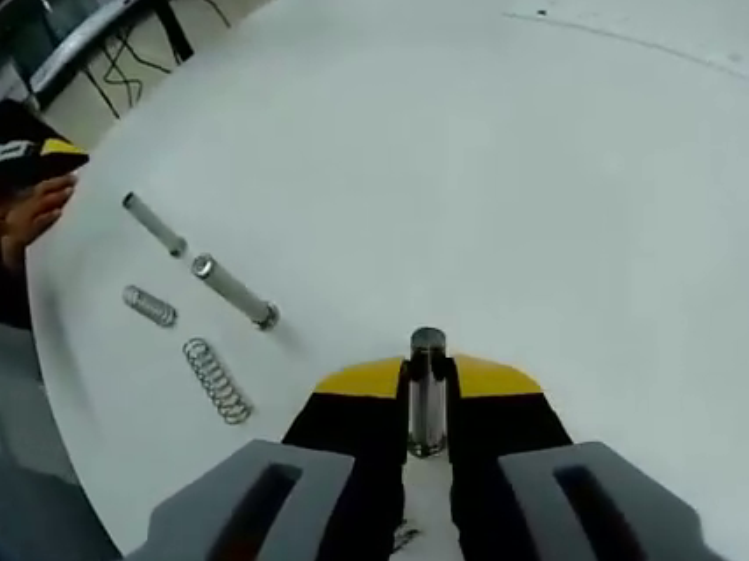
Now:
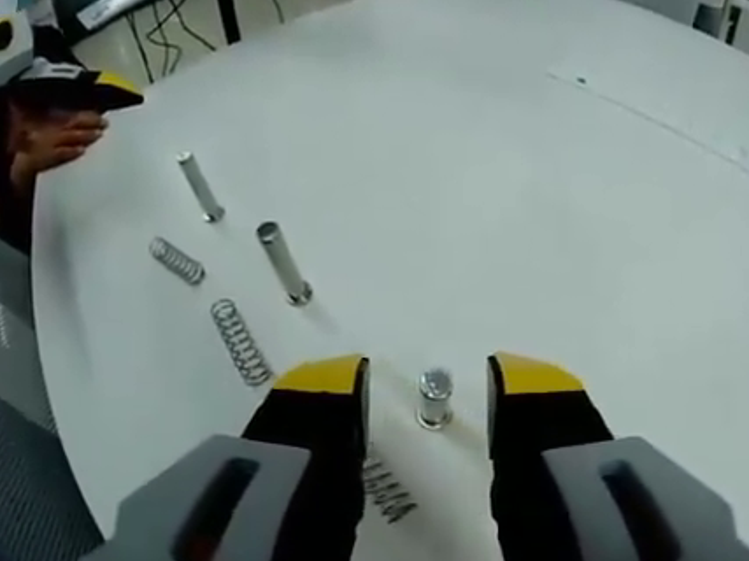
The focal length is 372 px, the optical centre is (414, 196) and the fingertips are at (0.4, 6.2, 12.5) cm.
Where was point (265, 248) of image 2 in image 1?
[205, 281]
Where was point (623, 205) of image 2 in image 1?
[612, 140]
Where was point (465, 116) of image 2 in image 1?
[421, 78]
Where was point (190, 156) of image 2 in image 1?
[131, 198]
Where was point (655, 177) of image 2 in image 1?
[643, 101]
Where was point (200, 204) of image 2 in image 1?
[161, 241]
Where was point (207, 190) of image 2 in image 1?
[163, 225]
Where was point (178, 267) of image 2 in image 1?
[151, 312]
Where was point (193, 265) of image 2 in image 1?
[165, 307]
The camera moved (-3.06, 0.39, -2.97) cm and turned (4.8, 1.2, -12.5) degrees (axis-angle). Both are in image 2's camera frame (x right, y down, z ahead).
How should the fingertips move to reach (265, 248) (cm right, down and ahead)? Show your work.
Same point in image 1: (205, 281)
Lens distortion: too large to triangulate
Depth by eye ≈ 16.7 cm
Right of the camera ≈ -7.1 cm
Down from the camera ≈ 2.5 cm
Offset = (right, down, depth) − fingertips = (-7.1, 2.5, 16.7) − (0.4, 6.2, 12.5) = (-7.5, -3.7, 4.2) cm
Between the fingers? no
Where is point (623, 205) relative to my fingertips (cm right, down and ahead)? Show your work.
Same point in image 1: (612, 140)
Lens distortion: too large to triangulate
Depth by eye ≈ 24.9 cm
Right of the camera ≈ 15.8 cm
Down from the camera ≈ 0.7 cm
Offset = (right, down, depth) − fingertips = (15.8, 0.7, 24.9) − (0.4, 6.2, 12.5) = (15.4, -5.5, 12.4) cm
Between the fingers? no
